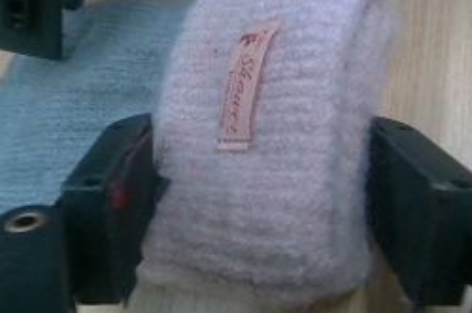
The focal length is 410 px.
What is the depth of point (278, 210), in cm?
9.0
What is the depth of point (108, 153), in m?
0.084
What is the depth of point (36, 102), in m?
0.156
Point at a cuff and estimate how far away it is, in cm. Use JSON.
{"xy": [272, 142], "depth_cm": 9.8}
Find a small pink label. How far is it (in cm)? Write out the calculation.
Location: (240, 85)
Endpoints: (227, 149), (259, 23)
Size in pixels = sqrt((259 - 227)^2 + (149 - 23)^2) = 130 px
Physical size: about 3.1 cm
Distance = focal length * physical size / size in pixels = 410 * 3.1 / 130 = 9.8 cm
